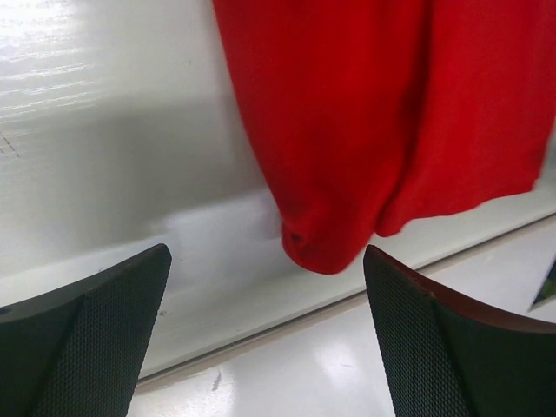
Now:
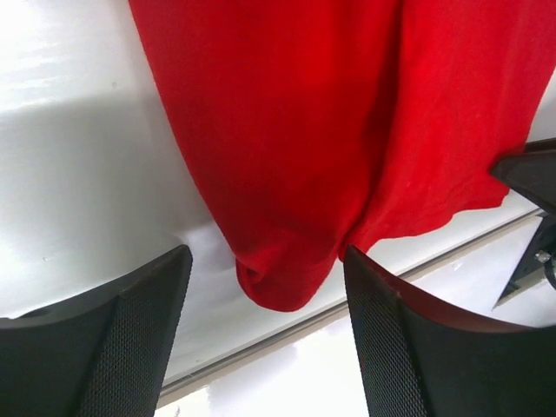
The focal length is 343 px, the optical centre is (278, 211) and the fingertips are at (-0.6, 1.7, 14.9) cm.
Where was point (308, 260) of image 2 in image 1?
[348, 228]
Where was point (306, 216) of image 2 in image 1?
[345, 188]
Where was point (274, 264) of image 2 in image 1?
[316, 232]
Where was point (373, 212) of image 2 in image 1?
[409, 185]
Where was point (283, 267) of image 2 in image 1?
[325, 234]
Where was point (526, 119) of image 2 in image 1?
[552, 105]
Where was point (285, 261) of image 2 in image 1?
[327, 229]
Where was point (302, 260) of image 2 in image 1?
[343, 228]
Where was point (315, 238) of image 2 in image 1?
[353, 209]
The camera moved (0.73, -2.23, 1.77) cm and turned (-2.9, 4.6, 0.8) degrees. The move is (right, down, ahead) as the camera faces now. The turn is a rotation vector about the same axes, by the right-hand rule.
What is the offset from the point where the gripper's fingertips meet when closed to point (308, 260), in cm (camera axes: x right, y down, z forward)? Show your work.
Match in image 1: (348, 228)
Lens distortion: small
With the camera's turn undone = (348, 228) rotated by (2.9, -4.6, -0.8) degrees = (320, 210)
Parallax in y = 210 - 260 = -50 px
Pixels from centre = 210 - 211 = -1 px
Depth = (focal length * move down - pixels from centre * move ahead) / parallax = (343 * (-2.23) - (-1) * 1.77) / (-50) = (-764.89 - (-1.77)) / (-50) = -763.12 / (-50) = 15.3 cm
Right of the camera = (x - centre x) * depth / focal length = (308 - 278) * 15.3 / 343 = 1.3 cm
Down from the camera = (y - centre y) * depth / focal length = (260 - 211) * 15.3 / 343 = 2.2 cm
Offset = (right, down, depth) - fingertips = (1.3, 2.2, 15.3) - (-0.6, 1.7, 14.9) = (1.9, 0.5, 0.4) cm
Is that point where the fingertips would close? yes
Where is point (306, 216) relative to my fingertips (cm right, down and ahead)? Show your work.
Match in image 1: (345, 188)
Lens distortion: small
With the camera's turn undone = (345, 188) rotated by (2.9, -4.6, -0.8) degrees = (317, 170)
Parallax in y = 170 - 216 = -46 px
Pixels from centre = 170 - 211 = -41 px
Depth = (focal length * move down - pixels from centre * move ahead) / parallax = (343 * (-2.23) - (-41) * 1.77) / (-46) = (-764.89 - (-72.57)) / (-46) = -692.32 / (-46) = 15.1 cm
Right of the camera = (x - centre x) * depth / focal length = (306 - 278) * 15.1 / 343 = 1.2 cm
Down from the camera = (y - centre y) * depth / focal length = (216 - 211) * 15.1 / 343 = 0.2 cm
Offset = (right, down, depth) - fingertips = (1.2, 0.2, 15.1) - (-0.6, 1.7, 14.9) = (1.8, -1.5, 0.2) cm
Is that point where the fingertips would close? maybe
